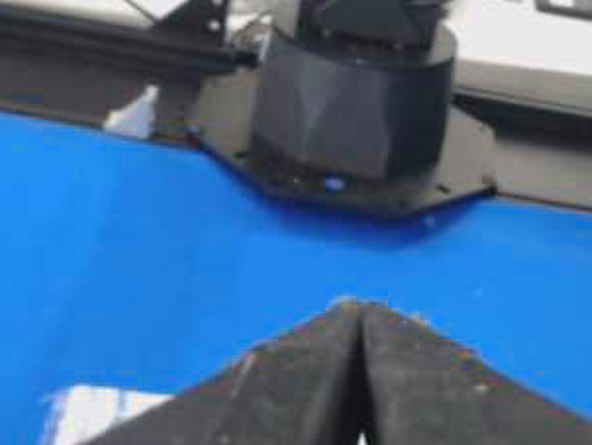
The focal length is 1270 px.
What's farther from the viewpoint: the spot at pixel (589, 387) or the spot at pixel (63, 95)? The spot at pixel (63, 95)
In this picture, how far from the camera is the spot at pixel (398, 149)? 75.4 cm
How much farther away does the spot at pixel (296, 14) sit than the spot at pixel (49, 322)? 11.1 cm
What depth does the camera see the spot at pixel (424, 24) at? 71.2 cm
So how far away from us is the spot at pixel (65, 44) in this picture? 93.5 cm
